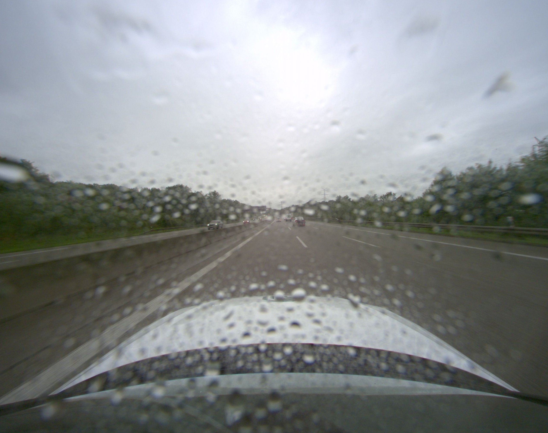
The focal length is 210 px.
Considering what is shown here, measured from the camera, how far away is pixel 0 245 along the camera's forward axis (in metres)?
19.7

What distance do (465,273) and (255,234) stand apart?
51.7 ft

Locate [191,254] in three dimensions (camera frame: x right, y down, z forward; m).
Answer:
(-3.70, 1.69, 9.41)

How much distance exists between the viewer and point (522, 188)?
1459 cm

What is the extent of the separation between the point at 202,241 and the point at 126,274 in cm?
606

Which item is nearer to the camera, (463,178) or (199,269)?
(199,269)

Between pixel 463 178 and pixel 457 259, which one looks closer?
pixel 457 259

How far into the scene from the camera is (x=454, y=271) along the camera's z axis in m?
5.42

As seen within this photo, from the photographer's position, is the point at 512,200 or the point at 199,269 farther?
the point at 512,200

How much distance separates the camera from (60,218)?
25.7m

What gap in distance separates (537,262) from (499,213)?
47.7 feet

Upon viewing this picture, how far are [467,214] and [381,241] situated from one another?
12.4 metres

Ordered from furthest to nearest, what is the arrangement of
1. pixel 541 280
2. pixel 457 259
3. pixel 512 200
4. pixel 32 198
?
pixel 32 198, pixel 512 200, pixel 457 259, pixel 541 280

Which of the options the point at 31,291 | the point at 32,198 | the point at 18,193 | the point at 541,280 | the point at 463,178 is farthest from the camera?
the point at 18,193

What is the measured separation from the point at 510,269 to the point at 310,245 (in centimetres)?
705

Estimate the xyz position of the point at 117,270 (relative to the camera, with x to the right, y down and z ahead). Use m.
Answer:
(-4.25, 1.47, 5.74)

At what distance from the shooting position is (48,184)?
34542 mm

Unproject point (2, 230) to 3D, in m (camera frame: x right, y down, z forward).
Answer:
(-26.43, 1.40, 20.69)

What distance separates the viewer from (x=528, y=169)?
14467mm

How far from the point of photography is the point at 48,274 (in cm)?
416

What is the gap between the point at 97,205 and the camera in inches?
1310

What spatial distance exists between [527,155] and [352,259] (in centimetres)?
1806

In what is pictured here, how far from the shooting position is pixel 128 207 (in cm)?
4267
